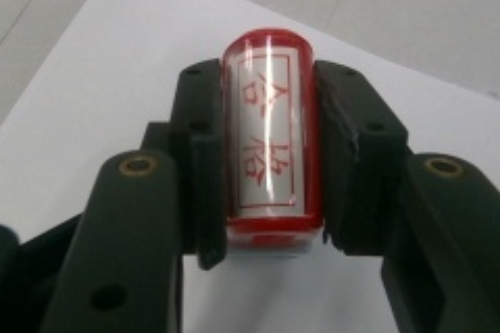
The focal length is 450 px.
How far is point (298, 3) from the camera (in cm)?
15.0
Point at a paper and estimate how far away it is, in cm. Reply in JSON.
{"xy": [107, 82], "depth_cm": 14.1}
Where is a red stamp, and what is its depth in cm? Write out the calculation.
Location: (267, 138)
Edges: (268, 28), (274, 248)
Size in the image = √((274 - 268)² + (248 - 28)²) = 220 px
Real size ≈ 5.2 cm
Depth = focal length × real size / size in the image = 450 × 5.2 / 220 = 10.6 cm
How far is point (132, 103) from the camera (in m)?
0.139
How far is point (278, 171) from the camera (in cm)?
10.0
